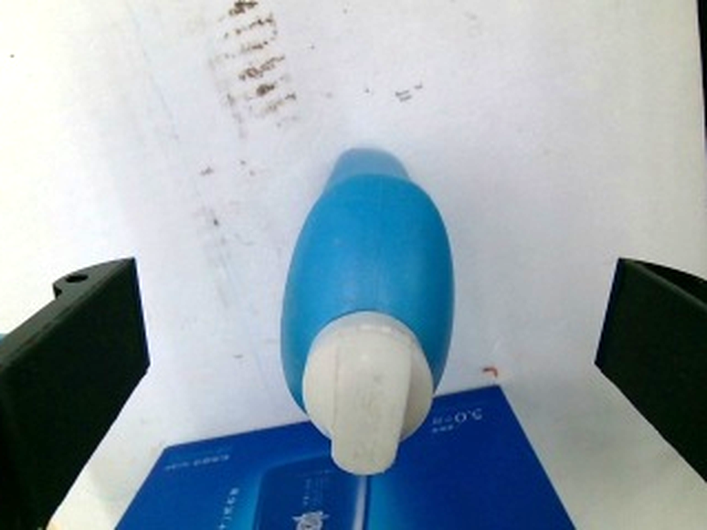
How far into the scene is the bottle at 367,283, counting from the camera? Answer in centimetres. 13.2 centimetres
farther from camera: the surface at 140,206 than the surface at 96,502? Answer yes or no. no
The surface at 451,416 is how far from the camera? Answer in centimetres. 31.1 centimetres
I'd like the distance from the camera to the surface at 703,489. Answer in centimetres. 36.1 centimetres
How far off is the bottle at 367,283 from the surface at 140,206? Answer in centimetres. 21.6 centimetres
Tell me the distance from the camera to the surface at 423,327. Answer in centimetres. 13.4 centimetres
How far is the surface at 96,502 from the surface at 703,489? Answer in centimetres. 45.6 centimetres
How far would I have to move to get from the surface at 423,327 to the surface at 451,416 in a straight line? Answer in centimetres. 19.8 centimetres
